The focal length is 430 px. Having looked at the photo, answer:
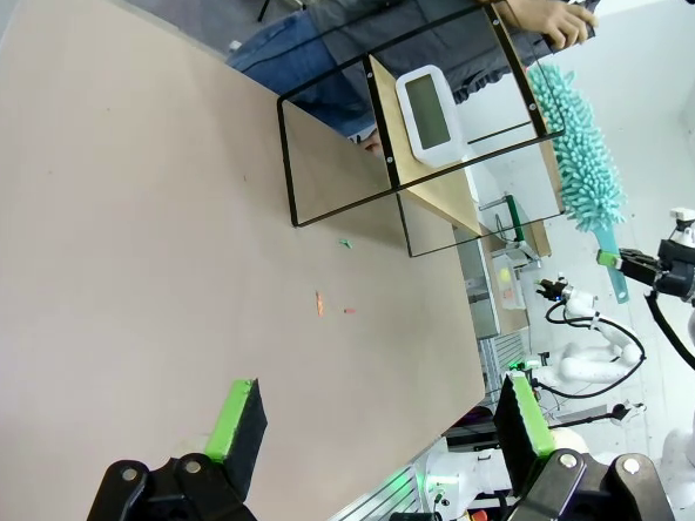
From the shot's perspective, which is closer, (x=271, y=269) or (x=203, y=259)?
(x=203, y=259)

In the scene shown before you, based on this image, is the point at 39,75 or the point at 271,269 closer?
the point at 39,75

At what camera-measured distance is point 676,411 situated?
2.60 meters

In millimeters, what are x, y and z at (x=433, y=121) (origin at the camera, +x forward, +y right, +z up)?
(538, 114, 185)

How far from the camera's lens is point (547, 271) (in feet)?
11.24

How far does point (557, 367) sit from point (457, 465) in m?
1.22

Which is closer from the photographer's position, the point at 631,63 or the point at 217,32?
the point at 217,32

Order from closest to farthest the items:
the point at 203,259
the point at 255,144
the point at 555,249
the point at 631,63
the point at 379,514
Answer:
the point at 203,259
the point at 255,144
the point at 379,514
the point at 631,63
the point at 555,249

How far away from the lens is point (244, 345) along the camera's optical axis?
434 millimetres

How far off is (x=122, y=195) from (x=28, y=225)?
10.0cm

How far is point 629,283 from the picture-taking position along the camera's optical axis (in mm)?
3001

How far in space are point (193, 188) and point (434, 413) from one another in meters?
0.64

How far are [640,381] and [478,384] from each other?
2.78m

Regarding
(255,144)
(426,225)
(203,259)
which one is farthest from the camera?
(426,225)

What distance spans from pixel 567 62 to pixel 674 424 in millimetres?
2945

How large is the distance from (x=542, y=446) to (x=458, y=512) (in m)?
1.05

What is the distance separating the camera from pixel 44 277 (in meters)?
0.27

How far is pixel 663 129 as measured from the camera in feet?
9.23

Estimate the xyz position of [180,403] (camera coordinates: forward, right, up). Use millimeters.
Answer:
(346, -150, -127)

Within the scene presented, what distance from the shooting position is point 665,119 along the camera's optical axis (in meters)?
2.76

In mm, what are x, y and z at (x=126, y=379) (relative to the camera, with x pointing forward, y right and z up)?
(307, -181, -97)

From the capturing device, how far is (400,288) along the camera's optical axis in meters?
0.82

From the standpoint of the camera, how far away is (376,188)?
83.6cm
